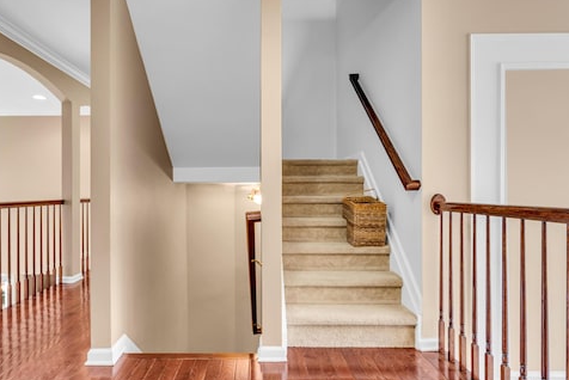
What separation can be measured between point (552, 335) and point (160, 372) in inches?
95.0

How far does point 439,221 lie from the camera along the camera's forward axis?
2872mm

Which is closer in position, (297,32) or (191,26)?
(191,26)

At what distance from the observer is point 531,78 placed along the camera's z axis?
9.48ft

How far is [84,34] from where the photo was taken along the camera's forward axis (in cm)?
374

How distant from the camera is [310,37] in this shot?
17.2 feet

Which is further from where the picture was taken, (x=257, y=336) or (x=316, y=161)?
(x=257, y=336)

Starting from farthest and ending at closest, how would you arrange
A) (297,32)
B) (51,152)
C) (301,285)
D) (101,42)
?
1. (51,152)
2. (297,32)
3. (301,285)
4. (101,42)

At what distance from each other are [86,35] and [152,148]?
1.18 metres

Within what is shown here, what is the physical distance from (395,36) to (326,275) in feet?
6.04

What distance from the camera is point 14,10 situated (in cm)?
325

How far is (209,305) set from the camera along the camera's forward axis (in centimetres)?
580

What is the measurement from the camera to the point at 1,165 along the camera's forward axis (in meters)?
6.49

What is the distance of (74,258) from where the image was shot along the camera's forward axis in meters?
4.86

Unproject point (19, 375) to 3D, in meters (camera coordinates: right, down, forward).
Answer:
(-1.50, 1.05, 2.36)

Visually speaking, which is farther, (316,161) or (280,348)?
(316,161)

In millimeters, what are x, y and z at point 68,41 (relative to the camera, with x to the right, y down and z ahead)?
(-1993, -1374, 3893)

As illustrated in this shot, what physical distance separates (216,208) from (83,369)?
353 centimetres

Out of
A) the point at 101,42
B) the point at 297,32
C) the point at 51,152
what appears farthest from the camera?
the point at 51,152

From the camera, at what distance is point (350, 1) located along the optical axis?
14.5ft

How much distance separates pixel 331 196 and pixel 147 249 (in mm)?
1686

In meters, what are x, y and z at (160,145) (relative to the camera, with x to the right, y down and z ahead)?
(-1.20, -0.43, 4.13)

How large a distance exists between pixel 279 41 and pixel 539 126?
5.65ft
